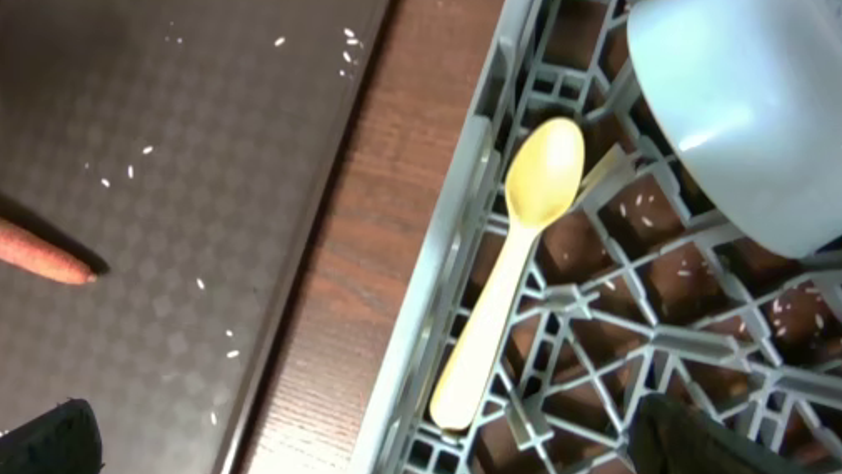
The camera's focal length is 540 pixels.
gripper axis vs the yellow spoon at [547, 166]: inside 40 mm? Answer yes or no.

no

The black tray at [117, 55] — how far ahead of the fingertips along the approach axis (millimeters)? Roughly is fine.

I'd say 303 mm.

My fingers vs the black tray: how far apart, left to right (millimeters)? Roughly is fine.

Something like 159 mm left.

How far past the fingertips, in the pointing direction, is the yellow spoon (millimeters)? Roughly is fine.

177 mm in the pointing direction.

